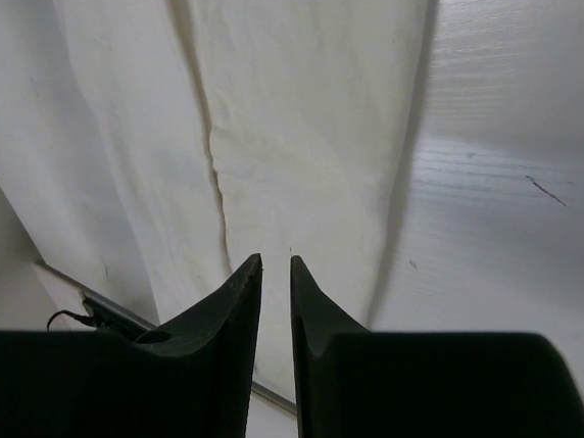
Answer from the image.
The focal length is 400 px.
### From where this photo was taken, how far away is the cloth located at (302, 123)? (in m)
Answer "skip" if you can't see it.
I'd say 0.198 meters.

